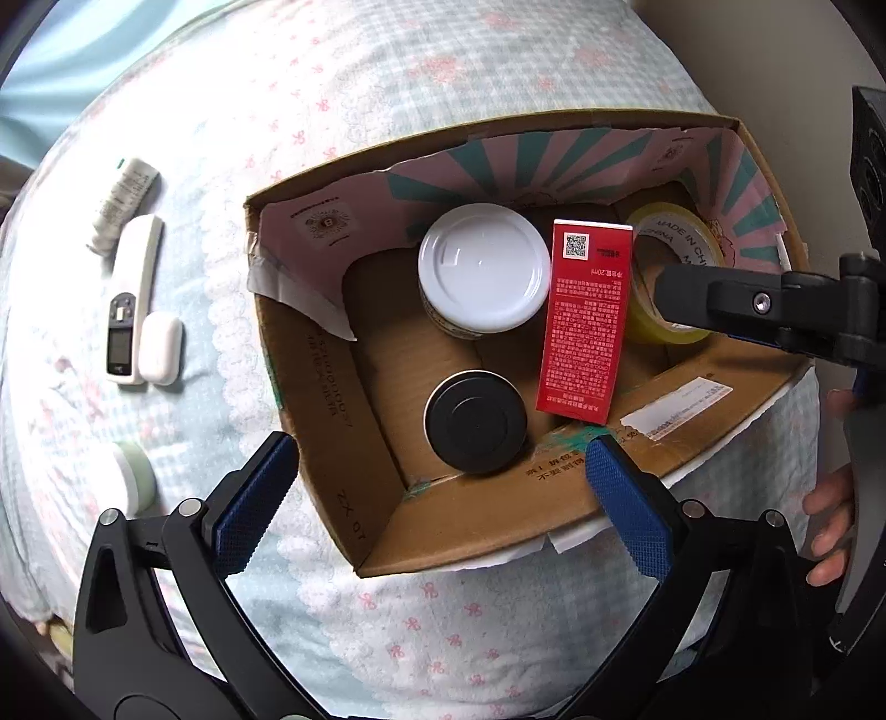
- To centre the small white case near 161,348 by trimming the frame, which side should I trim, left or right?
- right
- Which side edge of the image is the small white case near 161,348 not close to, right or left?
- right
